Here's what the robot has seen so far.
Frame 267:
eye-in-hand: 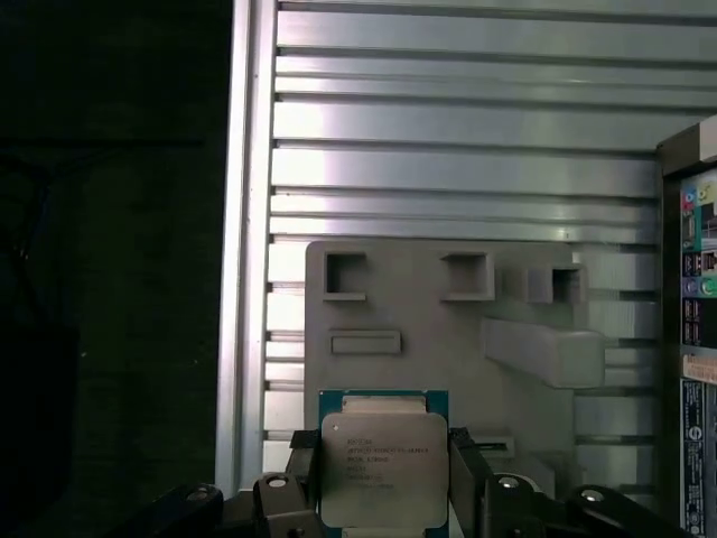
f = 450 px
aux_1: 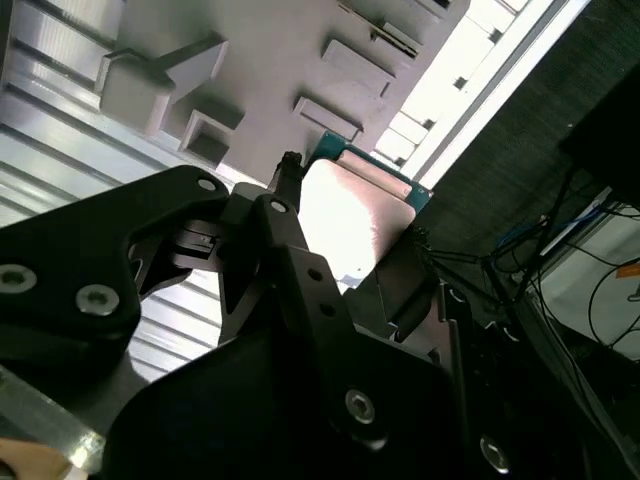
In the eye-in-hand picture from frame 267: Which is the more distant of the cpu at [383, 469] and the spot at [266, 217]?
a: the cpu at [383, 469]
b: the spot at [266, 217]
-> b
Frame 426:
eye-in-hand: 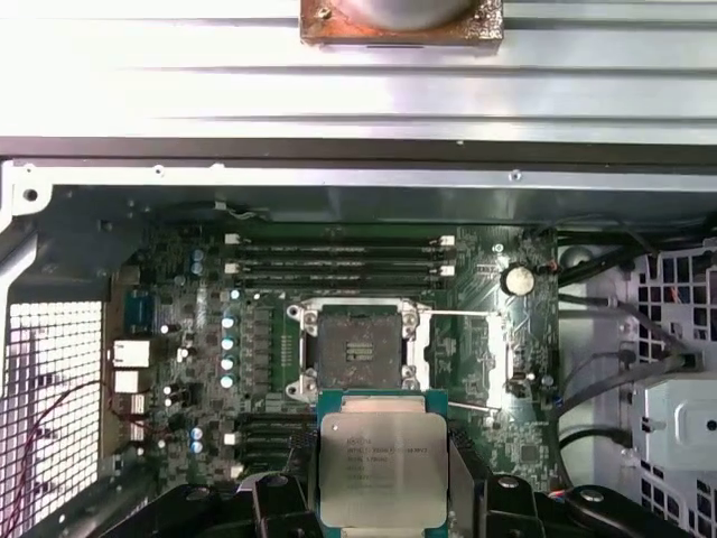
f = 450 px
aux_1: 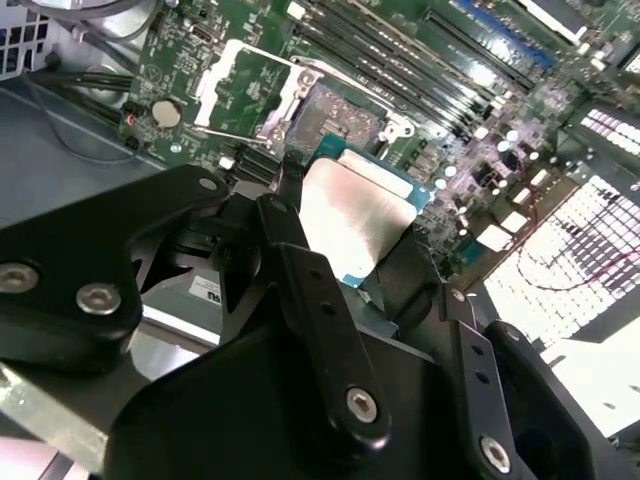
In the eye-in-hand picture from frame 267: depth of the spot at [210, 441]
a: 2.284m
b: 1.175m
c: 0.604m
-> b
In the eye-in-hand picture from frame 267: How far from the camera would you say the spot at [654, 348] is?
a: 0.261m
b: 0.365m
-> b
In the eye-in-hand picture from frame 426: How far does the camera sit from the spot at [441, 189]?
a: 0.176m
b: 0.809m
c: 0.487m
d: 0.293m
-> a
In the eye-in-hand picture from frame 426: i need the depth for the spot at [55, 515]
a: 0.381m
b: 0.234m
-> b
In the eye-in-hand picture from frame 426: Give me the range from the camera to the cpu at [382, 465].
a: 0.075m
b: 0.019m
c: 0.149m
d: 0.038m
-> c
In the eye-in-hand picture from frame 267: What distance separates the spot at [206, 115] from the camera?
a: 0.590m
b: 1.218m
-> b
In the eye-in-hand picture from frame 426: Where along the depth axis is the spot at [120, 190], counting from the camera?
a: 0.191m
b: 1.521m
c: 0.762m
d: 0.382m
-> a
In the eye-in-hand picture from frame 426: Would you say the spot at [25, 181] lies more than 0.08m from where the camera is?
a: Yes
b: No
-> a
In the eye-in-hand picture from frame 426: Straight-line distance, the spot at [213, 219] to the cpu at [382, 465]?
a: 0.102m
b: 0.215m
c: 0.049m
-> b
